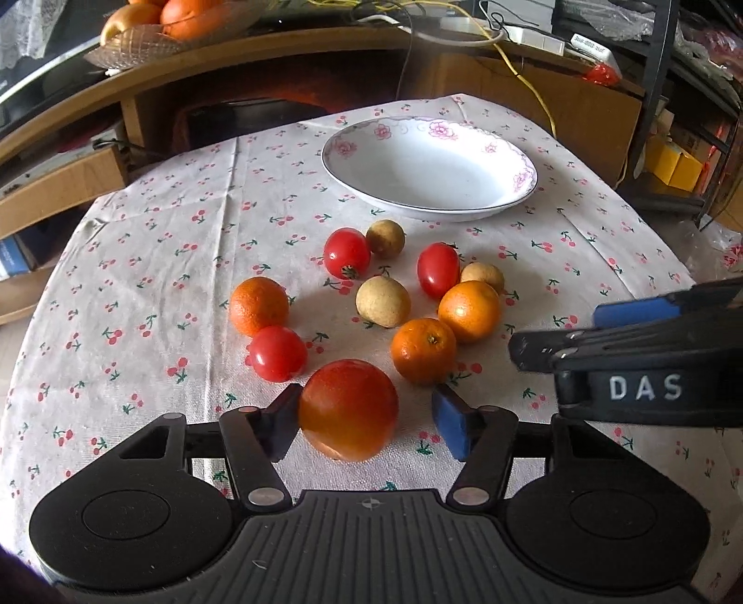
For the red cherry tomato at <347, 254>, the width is 0.027 meters.
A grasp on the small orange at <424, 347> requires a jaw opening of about 0.031 meters.
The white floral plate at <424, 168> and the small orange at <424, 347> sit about 0.205 meters from each other.
